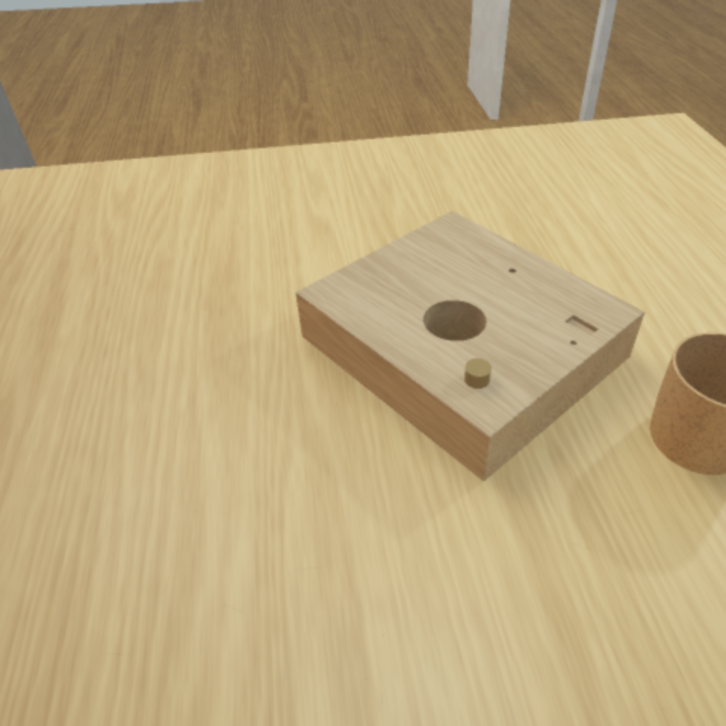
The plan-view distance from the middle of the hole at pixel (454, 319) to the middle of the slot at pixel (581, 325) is 8.8 centimetres.
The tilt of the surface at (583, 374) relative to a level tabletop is 89 deg.
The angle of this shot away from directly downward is 46 deg.
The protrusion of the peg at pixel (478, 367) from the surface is 1.1 centimetres.
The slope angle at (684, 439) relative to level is 87 deg.
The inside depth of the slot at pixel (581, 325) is 0.4 centimetres.
